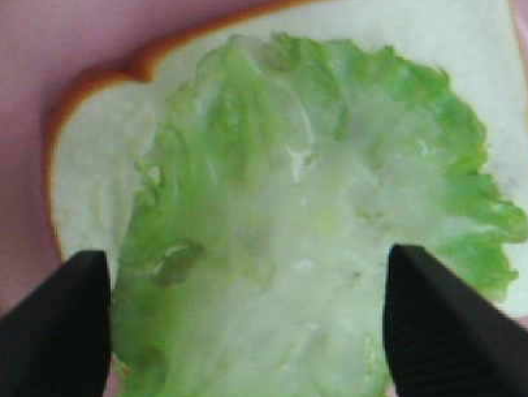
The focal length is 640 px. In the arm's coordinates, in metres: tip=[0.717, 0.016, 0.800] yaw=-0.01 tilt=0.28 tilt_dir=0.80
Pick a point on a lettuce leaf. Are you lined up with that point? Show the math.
Lettuce leaf: pixel (304, 156)
Going straight down, the gripper lands at: (218, 239)
Error right in the picture ≈ 0.022 m
Error up in the picture ≈ 0.018 m
Picture right, in the arm's axes = (cos(yaw), sin(yaw)) = (cos(-0.01), sin(-0.01)) = (1.000, -0.010)
Picture up, in the arm's axes = (-sin(yaw), cos(yaw)) = (0.010, 1.000)
Move = error right × picture right + error up × picture up = 0.022 × (1.000, -0.010) + 0.018 × (0.010, 1.000) = (0.022, 0.018) m
New position = tip + move = (0.717, 0.016) + (0.022, 0.018) = (0.739, 0.034) m
Distance to move = √(0.022² + 0.018²) = 0.028 m
Lined up (within 0.02 m)? 0.028 ≥ 0.02, so no
